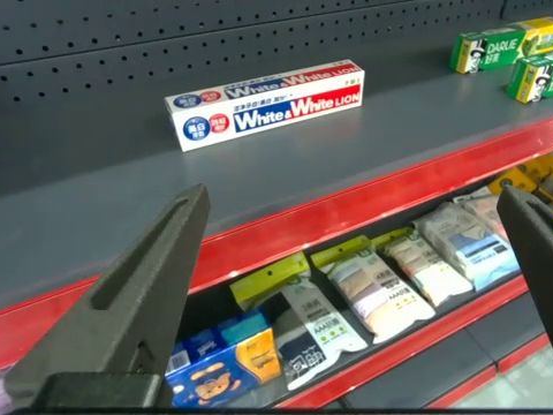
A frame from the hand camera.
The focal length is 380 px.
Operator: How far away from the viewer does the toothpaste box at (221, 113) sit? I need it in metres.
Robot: Roughly 0.380 metres.
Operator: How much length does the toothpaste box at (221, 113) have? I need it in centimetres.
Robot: 21.6 centimetres end to end.
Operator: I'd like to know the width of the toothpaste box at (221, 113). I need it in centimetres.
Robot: Best guess: 5.4 centimetres.
